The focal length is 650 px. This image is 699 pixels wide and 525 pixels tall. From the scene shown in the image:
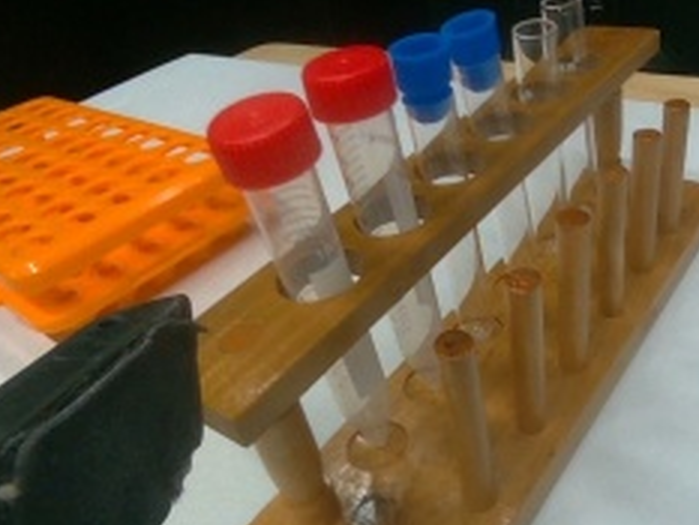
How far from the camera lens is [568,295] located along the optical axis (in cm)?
19.3

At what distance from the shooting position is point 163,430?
78 mm

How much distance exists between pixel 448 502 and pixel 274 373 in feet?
0.251

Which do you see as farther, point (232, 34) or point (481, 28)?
point (232, 34)

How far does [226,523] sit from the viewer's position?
0.709 ft

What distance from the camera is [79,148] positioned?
40.6 cm

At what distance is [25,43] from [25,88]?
0.235ft

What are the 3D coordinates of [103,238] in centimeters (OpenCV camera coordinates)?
(-10.6, -1.0, 30.6)

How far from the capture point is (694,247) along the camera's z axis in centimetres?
25.8

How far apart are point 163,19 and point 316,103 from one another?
53.98 inches

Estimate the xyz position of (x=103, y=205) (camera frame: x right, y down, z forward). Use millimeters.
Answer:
(-113, -26, 328)

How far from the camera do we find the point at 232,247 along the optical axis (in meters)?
0.362

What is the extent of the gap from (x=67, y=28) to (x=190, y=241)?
1.045 meters

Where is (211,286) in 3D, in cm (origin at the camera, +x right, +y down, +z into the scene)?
(-6.6, 1.2, 33.6)

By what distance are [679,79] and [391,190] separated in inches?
15.74

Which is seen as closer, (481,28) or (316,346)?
(316,346)

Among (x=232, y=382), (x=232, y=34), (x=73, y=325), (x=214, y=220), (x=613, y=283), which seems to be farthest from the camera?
(x=232, y=34)

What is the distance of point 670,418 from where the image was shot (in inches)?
7.86

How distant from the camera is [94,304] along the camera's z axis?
1.024ft

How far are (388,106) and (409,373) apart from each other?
109 millimetres

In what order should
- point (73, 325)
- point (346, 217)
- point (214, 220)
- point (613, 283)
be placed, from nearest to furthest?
point (346, 217)
point (613, 283)
point (73, 325)
point (214, 220)

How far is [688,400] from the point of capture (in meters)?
0.203

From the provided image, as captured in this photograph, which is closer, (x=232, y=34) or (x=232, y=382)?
(x=232, y=382)
